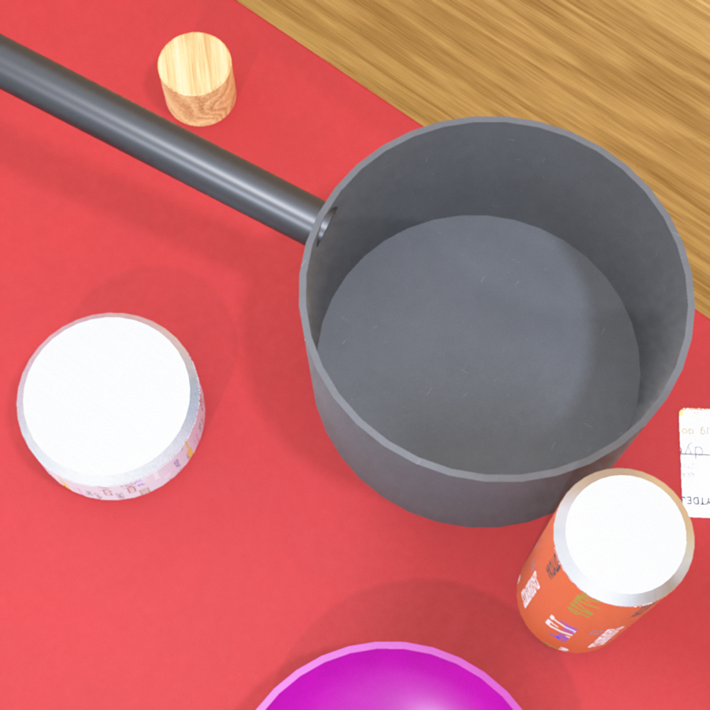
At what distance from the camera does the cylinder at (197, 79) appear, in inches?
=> 27.5
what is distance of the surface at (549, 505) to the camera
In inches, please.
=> 24.8
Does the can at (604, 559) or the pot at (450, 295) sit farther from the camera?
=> pot
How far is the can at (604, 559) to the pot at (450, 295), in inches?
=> 8.3
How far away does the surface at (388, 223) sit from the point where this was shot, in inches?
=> 26.9
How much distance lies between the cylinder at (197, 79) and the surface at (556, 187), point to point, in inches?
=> 7.5
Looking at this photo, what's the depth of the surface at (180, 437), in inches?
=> 24.9
